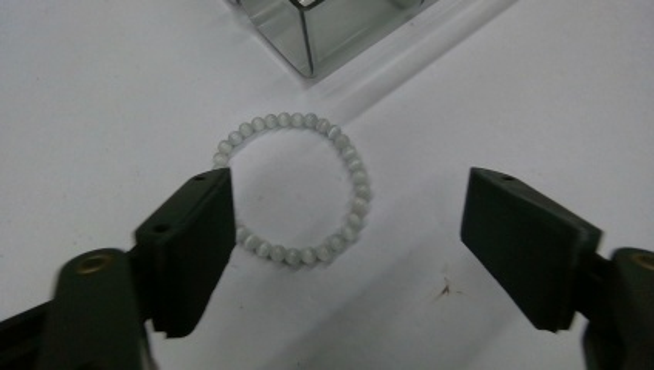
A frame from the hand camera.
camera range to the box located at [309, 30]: 0.116m
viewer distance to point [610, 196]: 0.125m
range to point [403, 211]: 0.128m
